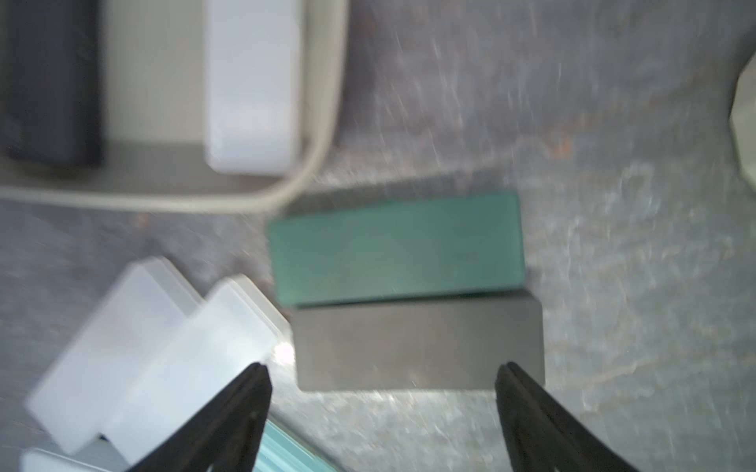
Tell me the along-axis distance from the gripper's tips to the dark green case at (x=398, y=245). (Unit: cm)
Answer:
10.8 centimeters
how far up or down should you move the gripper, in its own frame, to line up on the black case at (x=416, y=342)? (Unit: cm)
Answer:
7.1 centimeters down
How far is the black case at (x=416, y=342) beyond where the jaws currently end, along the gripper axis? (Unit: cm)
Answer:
8.1 centimeters
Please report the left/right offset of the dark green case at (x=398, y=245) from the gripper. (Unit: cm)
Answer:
1.3 centimeters right
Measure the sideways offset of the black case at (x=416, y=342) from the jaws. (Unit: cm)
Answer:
2.8 centimeters right
